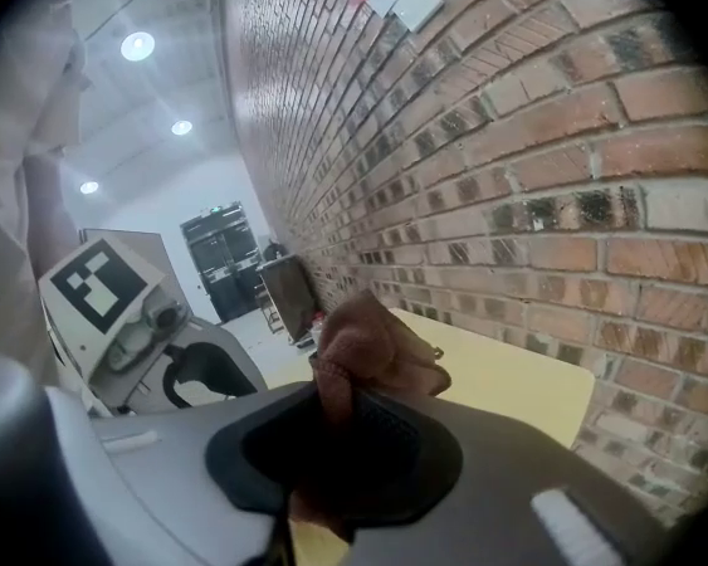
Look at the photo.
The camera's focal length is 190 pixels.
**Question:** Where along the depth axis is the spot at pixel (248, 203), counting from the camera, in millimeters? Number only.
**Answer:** 4647

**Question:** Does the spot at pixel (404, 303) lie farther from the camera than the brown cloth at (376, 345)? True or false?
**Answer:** true

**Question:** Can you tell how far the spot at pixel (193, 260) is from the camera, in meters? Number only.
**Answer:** 4.165

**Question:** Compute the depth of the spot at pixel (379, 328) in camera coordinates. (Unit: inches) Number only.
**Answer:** 4.1

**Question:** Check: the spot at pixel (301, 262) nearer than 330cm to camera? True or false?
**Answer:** true

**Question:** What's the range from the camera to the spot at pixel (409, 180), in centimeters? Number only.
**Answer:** 41.4

